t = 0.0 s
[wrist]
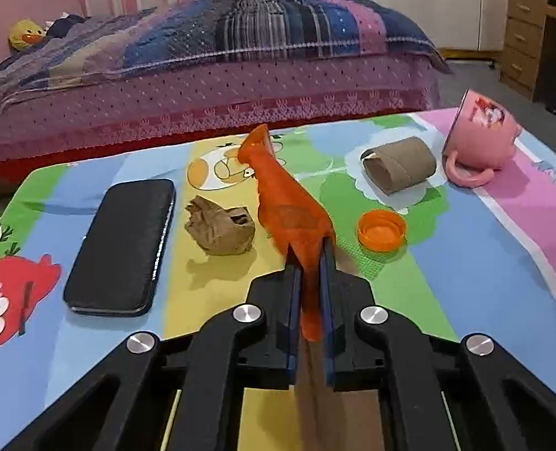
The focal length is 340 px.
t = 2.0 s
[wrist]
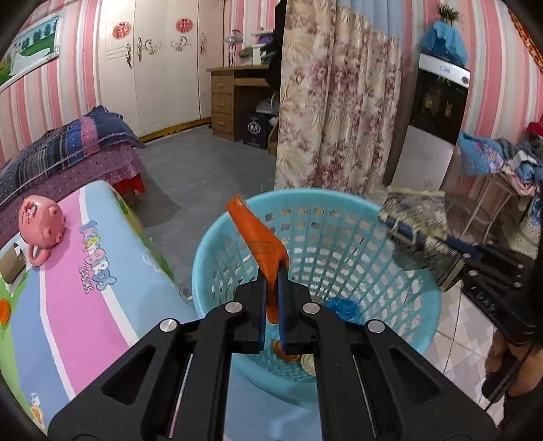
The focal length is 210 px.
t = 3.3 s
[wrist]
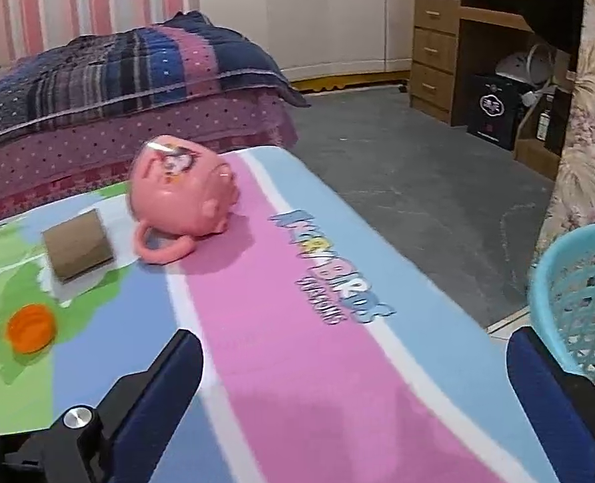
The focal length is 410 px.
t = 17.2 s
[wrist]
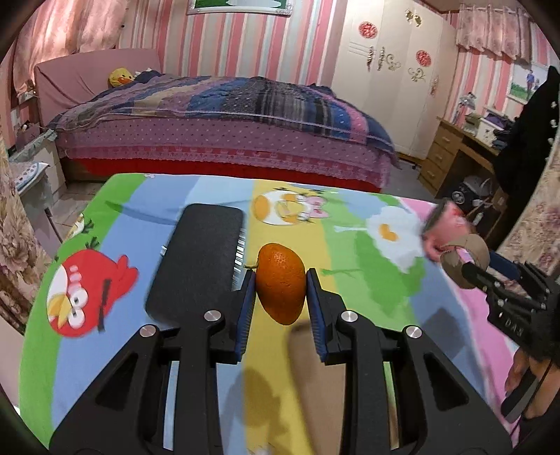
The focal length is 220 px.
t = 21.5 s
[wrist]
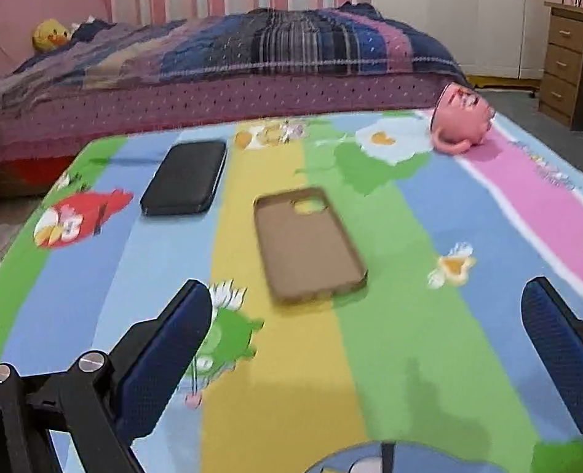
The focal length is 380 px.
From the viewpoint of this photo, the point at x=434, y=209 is 36.2 centimetres away.
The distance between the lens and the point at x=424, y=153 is 46.0 centimetres.
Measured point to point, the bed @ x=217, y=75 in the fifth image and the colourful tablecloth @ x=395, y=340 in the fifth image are 110.2 centimetres apart.
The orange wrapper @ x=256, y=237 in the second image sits 10.7 centimetres from the camera.
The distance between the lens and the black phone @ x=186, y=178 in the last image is 42.6 centimetres.
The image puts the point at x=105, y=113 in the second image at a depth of 100.1 centimetres.
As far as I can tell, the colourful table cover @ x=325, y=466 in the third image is 17.6 centimetres from the camera.
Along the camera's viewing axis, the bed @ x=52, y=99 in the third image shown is 88.3 centimetres out.
